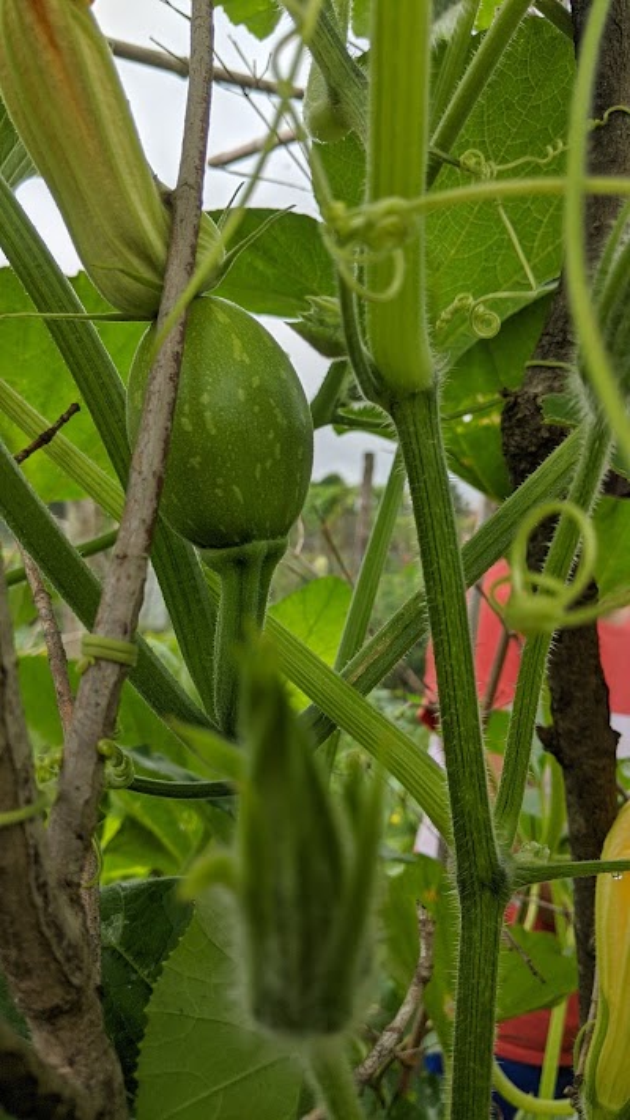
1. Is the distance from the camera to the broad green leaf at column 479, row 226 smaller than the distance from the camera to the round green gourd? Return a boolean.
false
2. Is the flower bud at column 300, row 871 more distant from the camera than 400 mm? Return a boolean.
false
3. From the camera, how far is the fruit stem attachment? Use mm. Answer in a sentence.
The range from the camera to the fruit stem attachment is 458 mm.
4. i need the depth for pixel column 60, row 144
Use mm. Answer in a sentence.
In camera coordinates, pixel column 60, row 144 has a depth of 408 mm.
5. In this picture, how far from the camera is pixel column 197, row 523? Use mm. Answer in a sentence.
Relative to the camera, pixel column 197, row 523 sits at a depth of 452 mm.
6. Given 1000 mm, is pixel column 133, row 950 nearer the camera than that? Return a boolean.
true
